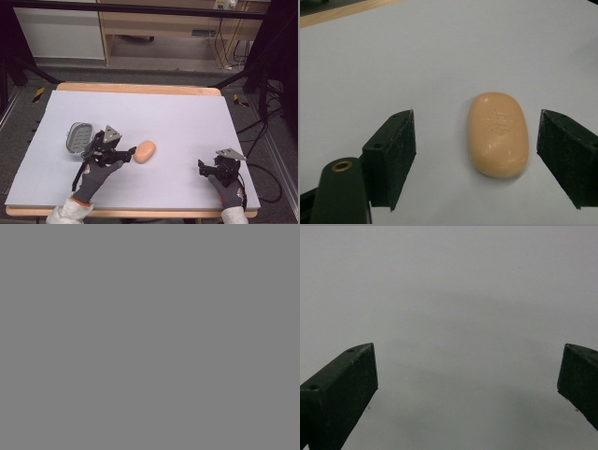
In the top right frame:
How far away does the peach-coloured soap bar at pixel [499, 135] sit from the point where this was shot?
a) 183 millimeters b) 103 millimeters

a)

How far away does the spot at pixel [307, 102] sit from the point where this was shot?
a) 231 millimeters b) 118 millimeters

a)

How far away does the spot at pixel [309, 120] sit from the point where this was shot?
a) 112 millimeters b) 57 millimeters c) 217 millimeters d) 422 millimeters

c)

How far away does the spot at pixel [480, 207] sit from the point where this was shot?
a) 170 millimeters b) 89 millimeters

a)

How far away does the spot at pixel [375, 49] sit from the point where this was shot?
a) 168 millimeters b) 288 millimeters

b)

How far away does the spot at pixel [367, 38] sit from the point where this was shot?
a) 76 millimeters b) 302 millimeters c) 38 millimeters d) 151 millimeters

b)

